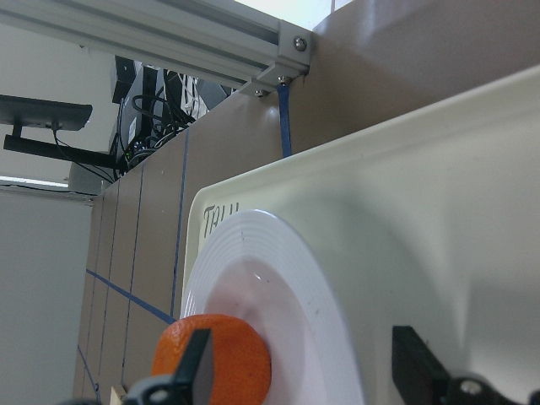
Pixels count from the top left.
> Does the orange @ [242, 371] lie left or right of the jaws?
Left.
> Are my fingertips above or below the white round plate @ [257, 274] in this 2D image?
Below.
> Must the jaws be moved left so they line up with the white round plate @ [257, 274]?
Yes.
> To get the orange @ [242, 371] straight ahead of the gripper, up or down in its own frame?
Down.
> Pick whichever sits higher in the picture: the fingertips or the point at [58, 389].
The fingertips.
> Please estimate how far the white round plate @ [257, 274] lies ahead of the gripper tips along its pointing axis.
9.5 cm.
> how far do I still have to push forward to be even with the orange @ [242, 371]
7.9 cm.
